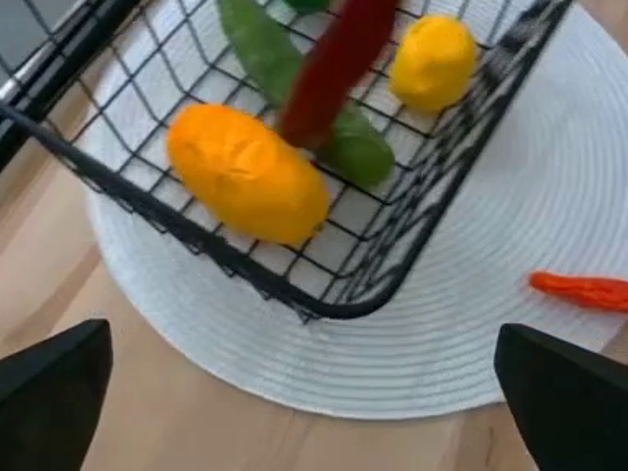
Q: Does moving the gripper forward 300 mm result in the fingertips stopping short of the lemon?
1) Yes
2) No
A: 2
Q: Using the green cucumber as the anchor, say whether the lemon is right or left of it in the image.
1) right
2) left
A: 1
Q: Getting the lemon to the orange mango means moving it which way on screen, right or left?
1) left
2) right
A: 1
